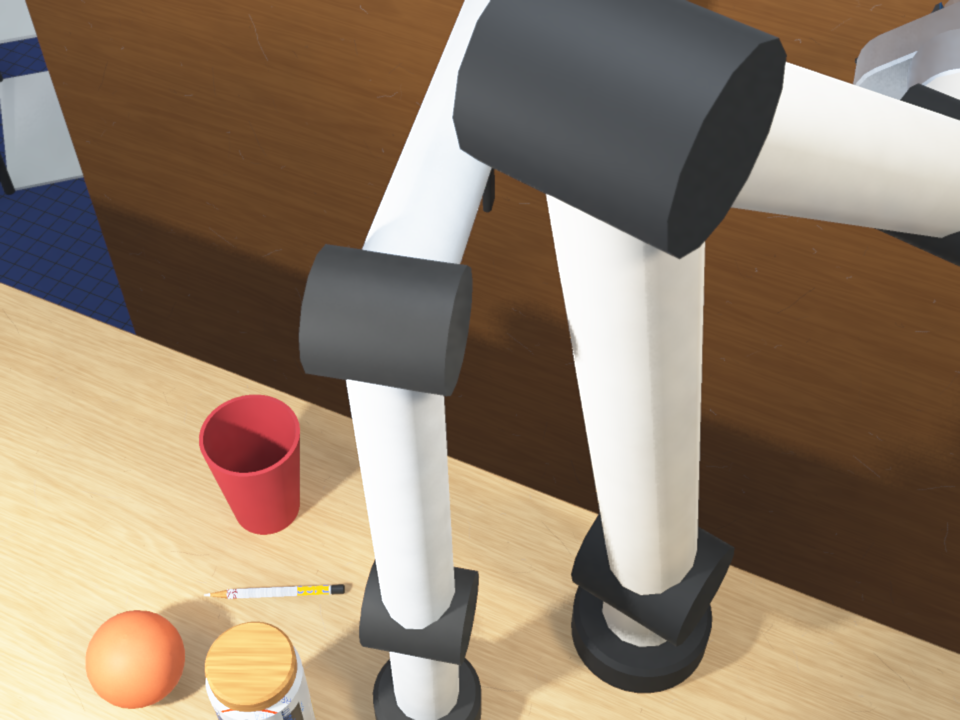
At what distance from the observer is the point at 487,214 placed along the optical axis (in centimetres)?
125.6

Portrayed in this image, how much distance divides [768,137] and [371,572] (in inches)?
15.97

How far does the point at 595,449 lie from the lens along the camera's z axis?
633 millimetres

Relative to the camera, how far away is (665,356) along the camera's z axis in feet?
1.706

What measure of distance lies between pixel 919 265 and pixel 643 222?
74.8 centimetres

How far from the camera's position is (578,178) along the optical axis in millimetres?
394

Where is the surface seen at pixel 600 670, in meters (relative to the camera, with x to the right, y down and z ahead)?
(0.085, 0.218, 0.882)

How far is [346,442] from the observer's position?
102.6cm

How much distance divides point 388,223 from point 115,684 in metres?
0.448

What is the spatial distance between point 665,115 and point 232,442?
2.119ft

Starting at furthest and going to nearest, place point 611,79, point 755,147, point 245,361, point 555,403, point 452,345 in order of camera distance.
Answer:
1. point 245,361
2. point 555,403
3. point 452,345
4. point 755,147
5. point 611,79

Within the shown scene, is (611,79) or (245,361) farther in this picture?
(245,361)

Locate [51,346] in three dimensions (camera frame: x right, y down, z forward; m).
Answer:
(-0.372, -0.012, 1.090)

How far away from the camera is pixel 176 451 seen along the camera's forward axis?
102.1cm

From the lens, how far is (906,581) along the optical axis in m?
1.395

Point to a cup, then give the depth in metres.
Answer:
(254, 448), 0.971 metres

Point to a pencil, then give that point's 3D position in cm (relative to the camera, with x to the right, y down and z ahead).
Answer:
[280, 591], at (-14.8, 17.2, 93.2)

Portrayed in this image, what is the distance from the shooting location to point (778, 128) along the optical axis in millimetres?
439

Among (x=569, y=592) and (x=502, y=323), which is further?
(x=502, y=323)
